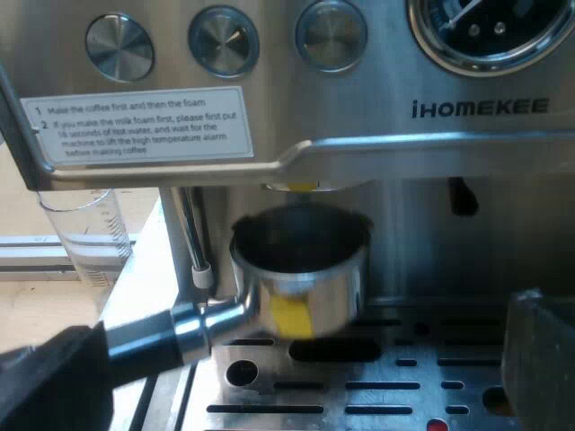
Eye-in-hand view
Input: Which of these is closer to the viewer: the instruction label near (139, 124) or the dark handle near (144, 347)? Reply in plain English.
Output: Between the instruction label near (139, 124) and the dark handle near (144, 347), the one that comes first in depth is the instruction label.
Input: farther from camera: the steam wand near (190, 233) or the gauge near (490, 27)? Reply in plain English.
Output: From the camera's viewpoint, the farther of the steam wand near (190, 233) and the gauge near (490, 27) is the steam wand.
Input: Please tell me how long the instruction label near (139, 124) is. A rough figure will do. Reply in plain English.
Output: The physical length of the instruction label near (139, 124) comes to roughly 3 inches.
